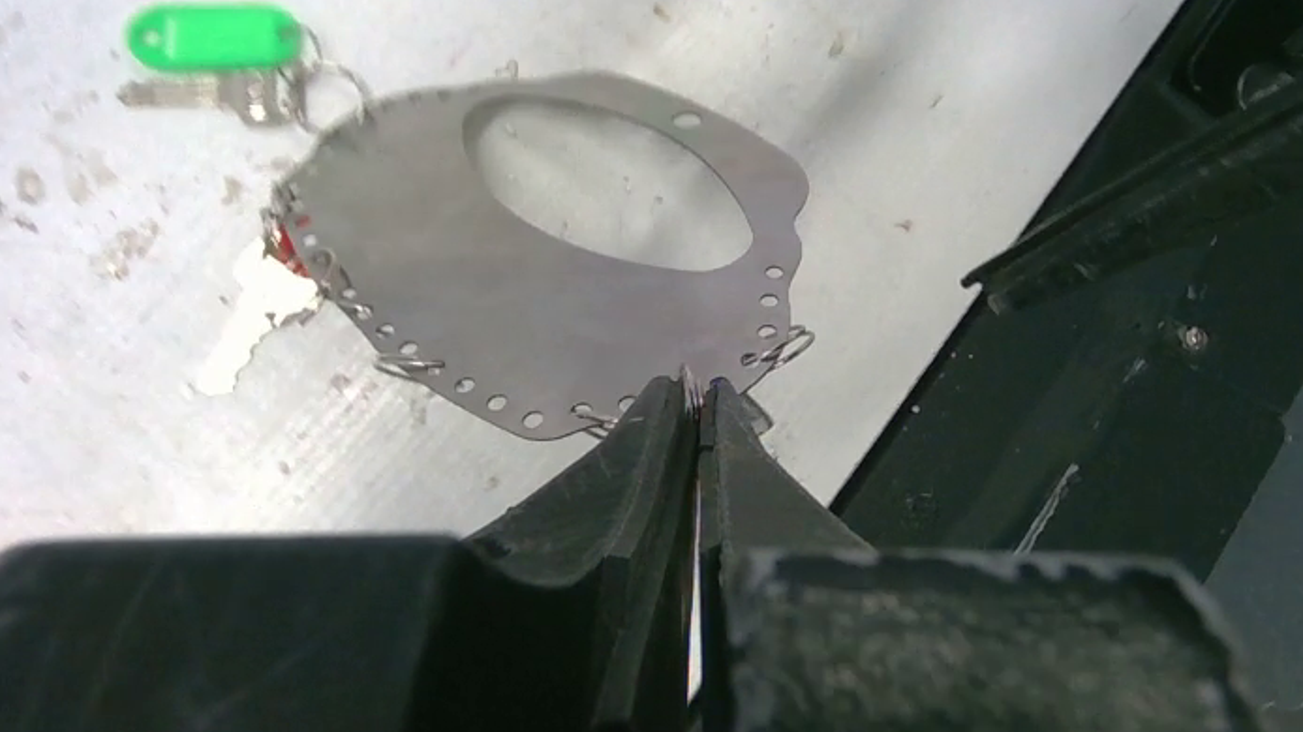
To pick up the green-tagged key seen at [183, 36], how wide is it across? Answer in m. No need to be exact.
Something like 0.02 m.
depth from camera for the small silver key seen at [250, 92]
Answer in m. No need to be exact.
0.26 m or so.
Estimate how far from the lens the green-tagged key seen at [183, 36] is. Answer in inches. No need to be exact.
About 10 in.
